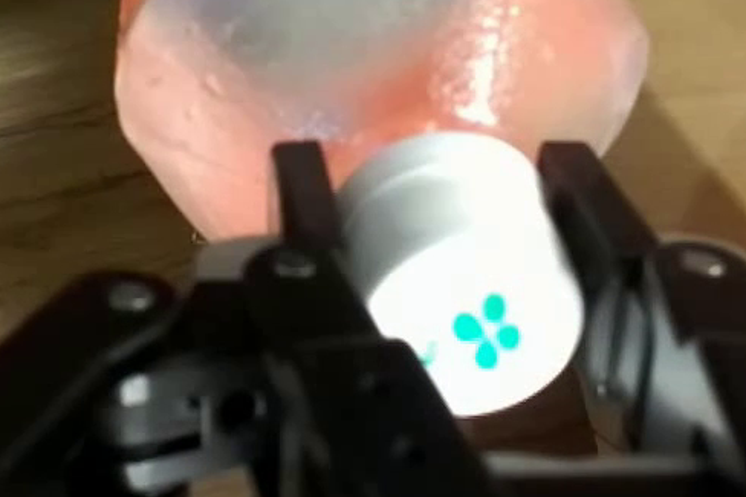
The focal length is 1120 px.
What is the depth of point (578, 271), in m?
0.152
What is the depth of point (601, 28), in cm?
18.8
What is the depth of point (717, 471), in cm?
9.6
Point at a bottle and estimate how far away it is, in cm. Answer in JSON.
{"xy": [376, 9], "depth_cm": 18.0}
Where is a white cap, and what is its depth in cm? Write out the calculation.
Position in the image: (457, 265)
Edges: (412, 138), (510, 405)
Size in pixels = √((510 - 412)² + (405 - 138)²) = 284 px
Real size ≈ 3.9 cm
Depth = focal length × real size / size in pixels = 1120 × 3.9 / 284 = 15.4 cm
